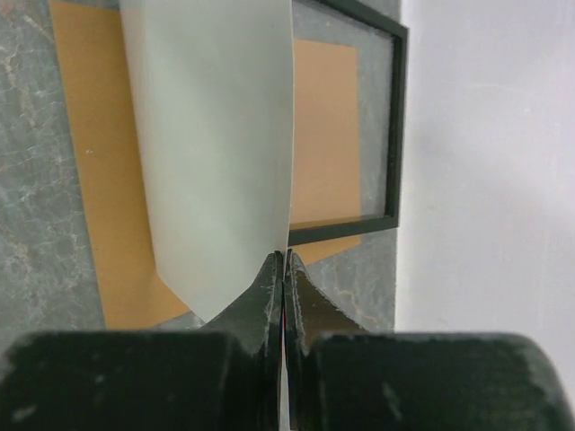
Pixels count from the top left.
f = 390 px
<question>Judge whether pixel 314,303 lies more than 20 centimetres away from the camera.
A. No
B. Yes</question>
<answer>A</answer>
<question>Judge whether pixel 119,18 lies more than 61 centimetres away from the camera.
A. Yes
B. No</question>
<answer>B</answer>
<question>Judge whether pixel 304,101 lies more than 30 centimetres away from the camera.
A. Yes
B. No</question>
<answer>A</answer>
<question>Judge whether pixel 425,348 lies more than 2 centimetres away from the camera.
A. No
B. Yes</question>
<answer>B</answer>
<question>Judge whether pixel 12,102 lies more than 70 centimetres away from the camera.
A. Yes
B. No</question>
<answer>B</answer>
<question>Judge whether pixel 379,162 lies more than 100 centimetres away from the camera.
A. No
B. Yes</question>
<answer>A</answer>
